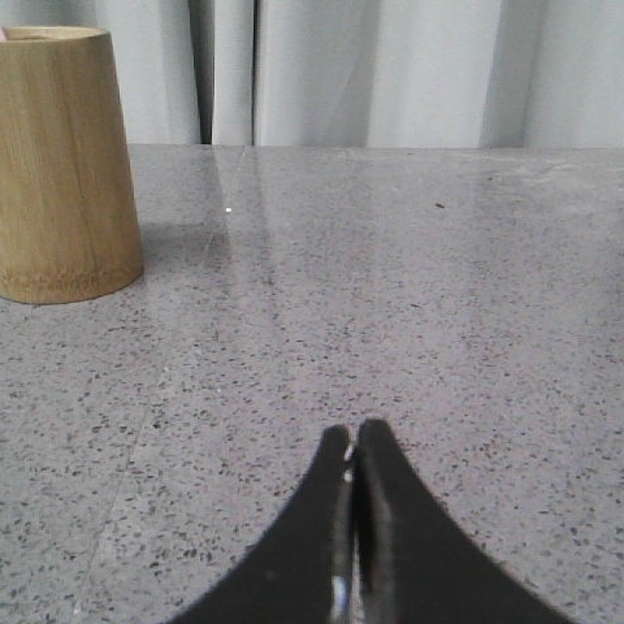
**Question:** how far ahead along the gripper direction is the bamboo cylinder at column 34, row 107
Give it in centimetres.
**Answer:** around 19.9 cm

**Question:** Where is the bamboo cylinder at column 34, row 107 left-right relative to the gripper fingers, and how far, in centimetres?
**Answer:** 14.5 cm to the left

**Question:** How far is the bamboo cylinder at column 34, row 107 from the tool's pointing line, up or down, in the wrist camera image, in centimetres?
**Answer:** 4.9 cm up

